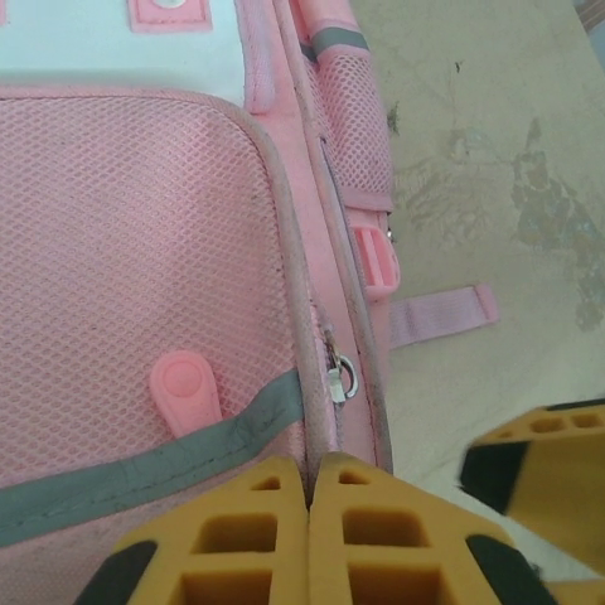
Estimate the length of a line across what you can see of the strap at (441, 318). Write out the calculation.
Actual size ~ 2.7 cm
Opposite edges: (436, 293), (446, 336)
Apparent size = sqrt((446 - 436)**2 + (336 - 293)**2) = 44 px
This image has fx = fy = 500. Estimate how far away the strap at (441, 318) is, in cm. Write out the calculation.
Distance from the camera = focal length * actual size / apparent size = 500 * 2.7 / 44 = 30.7 cm
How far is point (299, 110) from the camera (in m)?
0.160
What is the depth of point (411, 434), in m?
0.274
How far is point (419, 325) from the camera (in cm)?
29.2
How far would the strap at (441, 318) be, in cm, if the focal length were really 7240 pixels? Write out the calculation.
Distance from the camera = focal length * actual size / apparent size = 7240 * 2.7 / 44 = 444.3 cm
